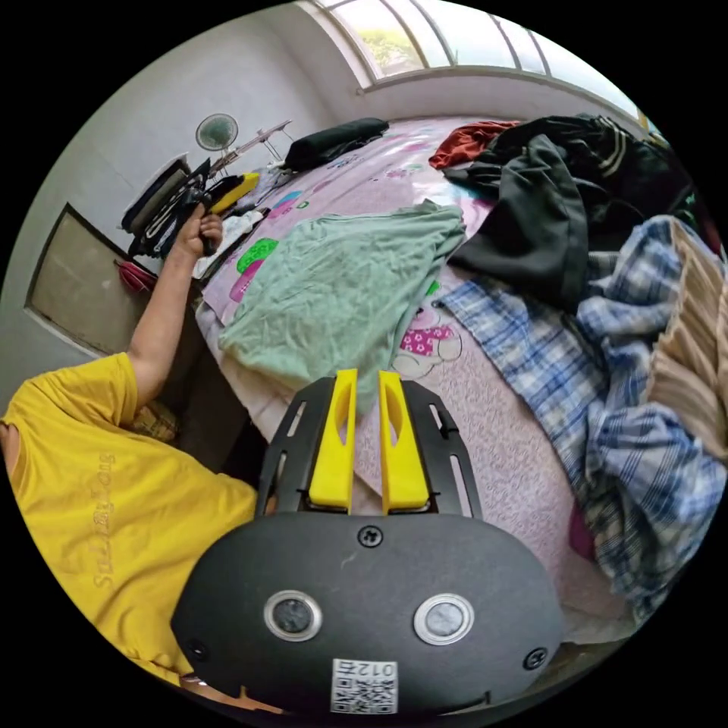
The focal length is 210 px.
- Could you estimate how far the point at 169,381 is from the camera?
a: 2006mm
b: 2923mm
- a
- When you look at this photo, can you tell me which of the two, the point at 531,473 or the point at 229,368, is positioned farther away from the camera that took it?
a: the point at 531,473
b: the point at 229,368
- b
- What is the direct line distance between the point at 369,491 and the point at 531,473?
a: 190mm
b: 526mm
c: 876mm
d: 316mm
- a
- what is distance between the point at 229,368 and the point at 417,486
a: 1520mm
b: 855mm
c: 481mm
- c
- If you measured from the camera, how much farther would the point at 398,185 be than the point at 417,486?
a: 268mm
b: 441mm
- b
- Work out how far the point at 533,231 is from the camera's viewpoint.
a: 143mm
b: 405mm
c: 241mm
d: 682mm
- c
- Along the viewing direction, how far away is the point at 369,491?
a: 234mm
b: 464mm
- a
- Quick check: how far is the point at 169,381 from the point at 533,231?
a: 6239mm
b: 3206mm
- b
